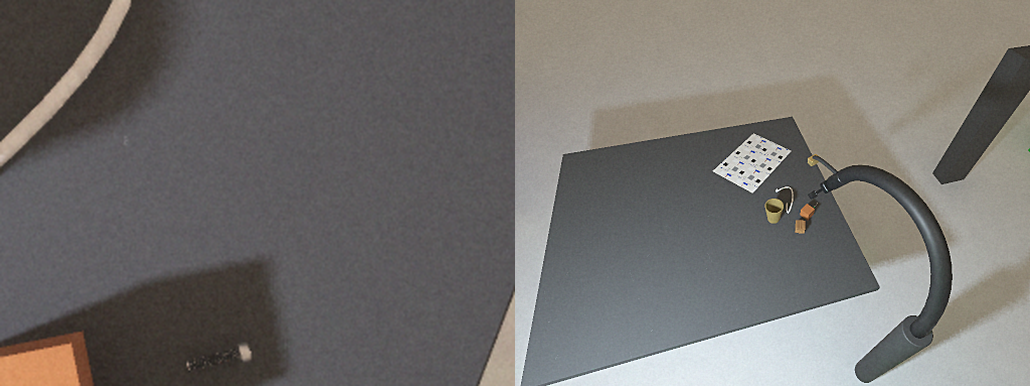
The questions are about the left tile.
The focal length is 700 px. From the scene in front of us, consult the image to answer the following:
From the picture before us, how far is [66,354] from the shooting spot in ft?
0.591

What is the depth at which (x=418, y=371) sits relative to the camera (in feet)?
0.766

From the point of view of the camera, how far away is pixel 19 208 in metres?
0.218

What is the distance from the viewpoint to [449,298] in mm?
238

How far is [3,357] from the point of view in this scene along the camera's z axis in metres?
0.177

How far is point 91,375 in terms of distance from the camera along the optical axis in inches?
8.50

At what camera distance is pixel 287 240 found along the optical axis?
231mm

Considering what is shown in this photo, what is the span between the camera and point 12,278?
0.215m

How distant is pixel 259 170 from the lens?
232 millimetres
